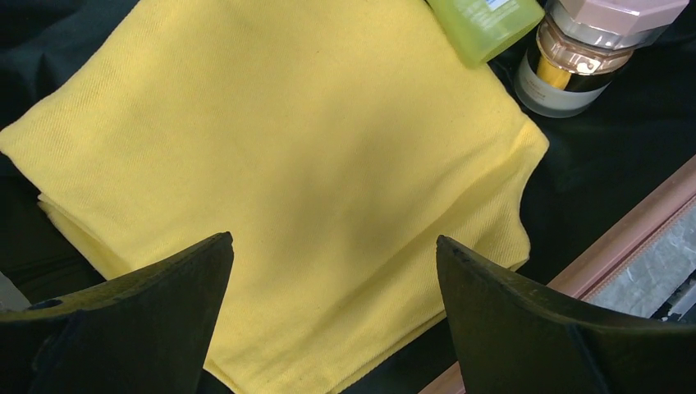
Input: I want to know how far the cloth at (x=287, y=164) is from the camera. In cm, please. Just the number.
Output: 23.4
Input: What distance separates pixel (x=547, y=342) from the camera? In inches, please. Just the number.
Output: 2.6
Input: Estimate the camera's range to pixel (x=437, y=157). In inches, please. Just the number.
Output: 9.1
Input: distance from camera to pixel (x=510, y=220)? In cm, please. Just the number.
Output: 20.0
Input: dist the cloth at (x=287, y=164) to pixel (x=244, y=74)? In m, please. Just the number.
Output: 0.066
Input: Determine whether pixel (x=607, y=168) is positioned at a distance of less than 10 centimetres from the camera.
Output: no
